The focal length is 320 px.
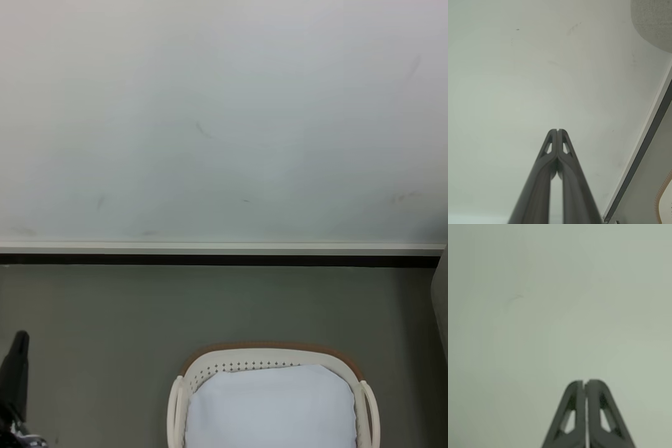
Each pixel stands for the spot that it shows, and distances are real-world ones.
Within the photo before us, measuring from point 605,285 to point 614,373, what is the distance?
17.7cm

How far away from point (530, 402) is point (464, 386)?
5.54 inches

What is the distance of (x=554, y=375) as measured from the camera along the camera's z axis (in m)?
0.64

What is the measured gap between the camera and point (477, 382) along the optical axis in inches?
26.18

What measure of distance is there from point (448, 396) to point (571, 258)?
0.39 meters

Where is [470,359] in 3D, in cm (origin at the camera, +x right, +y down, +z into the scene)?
(-17.6, 4.7, 64.3)

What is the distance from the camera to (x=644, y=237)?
20.52 inches

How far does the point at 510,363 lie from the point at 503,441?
0.687ft

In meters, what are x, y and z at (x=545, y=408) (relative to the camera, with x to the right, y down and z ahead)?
(-0.030, 0.154, 0.677)

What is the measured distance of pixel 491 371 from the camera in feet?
2.14

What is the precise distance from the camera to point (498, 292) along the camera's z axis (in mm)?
581

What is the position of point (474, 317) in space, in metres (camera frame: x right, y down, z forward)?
(-0.155, -0.033, 0.605)

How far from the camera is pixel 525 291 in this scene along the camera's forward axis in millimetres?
576

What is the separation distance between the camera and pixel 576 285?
0.56 meters

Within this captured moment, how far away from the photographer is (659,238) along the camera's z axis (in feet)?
1.71

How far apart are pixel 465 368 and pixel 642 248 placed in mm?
404

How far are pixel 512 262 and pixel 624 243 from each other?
0.19 meters

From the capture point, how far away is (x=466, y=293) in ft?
1.93
